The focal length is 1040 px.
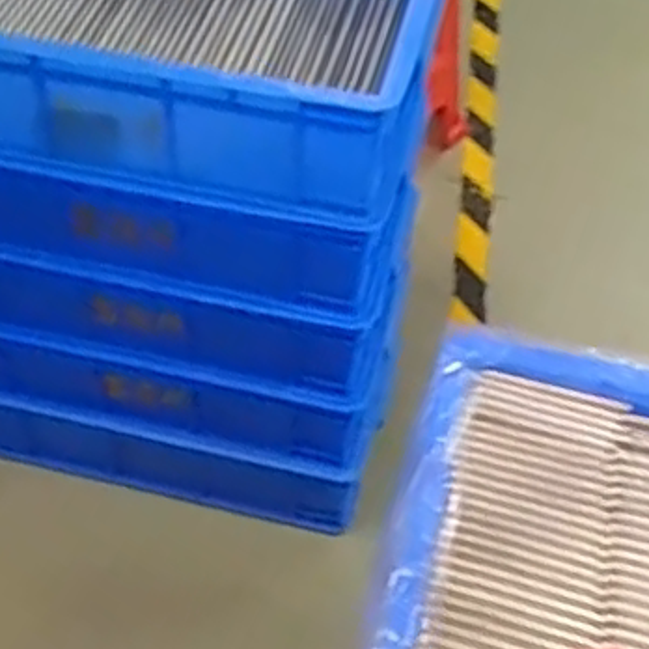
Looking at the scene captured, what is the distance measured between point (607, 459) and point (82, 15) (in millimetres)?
555

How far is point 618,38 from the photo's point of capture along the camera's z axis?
2.250 metres

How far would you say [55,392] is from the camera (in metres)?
0.993

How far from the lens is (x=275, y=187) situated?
734 millimetres

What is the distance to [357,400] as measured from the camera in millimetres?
891

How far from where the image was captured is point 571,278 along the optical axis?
201.1 cm

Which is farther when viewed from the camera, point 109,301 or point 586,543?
point 109,301

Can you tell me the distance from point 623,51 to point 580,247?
51.7 cm

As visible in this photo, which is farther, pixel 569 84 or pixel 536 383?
pixel 569 84

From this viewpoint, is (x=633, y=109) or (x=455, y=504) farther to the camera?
(x=633, y=109)

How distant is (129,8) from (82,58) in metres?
0.190

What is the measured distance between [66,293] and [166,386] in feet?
0.409

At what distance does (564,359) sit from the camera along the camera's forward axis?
2.160 ft

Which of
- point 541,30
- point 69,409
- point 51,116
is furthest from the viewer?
point 541,30

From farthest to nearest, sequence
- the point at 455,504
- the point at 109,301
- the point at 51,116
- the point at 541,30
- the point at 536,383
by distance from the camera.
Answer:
the point at 541,30, the point at 109,301, the point at 51,116, the point at 536,383, the point at 455,504

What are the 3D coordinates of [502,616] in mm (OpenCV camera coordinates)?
(92, 152, 548)

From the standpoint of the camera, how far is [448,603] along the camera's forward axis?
0.540 m

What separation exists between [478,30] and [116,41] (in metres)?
0.887

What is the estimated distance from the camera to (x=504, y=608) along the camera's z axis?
0.551 meters

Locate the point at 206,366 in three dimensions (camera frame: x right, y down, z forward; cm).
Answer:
(-10.1, 3.6, 88.4)

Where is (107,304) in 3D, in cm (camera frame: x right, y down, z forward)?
(-18.3, -1.6, 86.9)

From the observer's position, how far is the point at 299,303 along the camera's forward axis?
80.2cm

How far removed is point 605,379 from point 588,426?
31 mm
